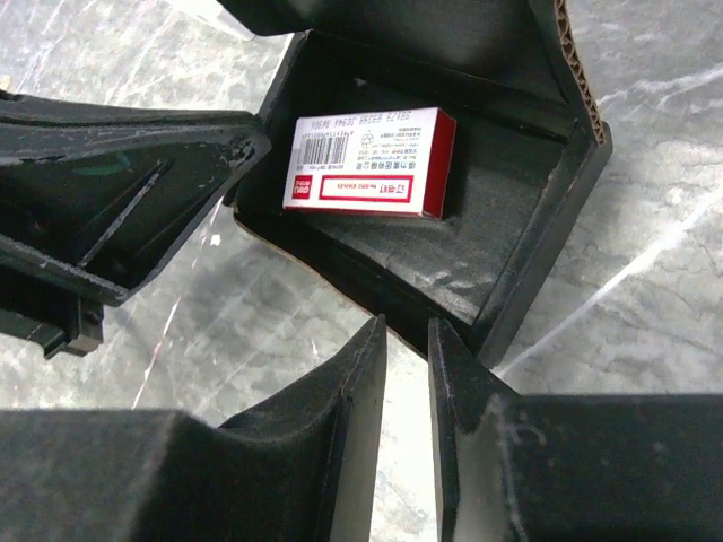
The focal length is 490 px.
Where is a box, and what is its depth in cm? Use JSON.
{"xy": [371, 158], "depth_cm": 18.0}
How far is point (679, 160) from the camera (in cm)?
14.7
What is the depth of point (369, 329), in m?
0.13
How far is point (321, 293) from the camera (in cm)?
20.9
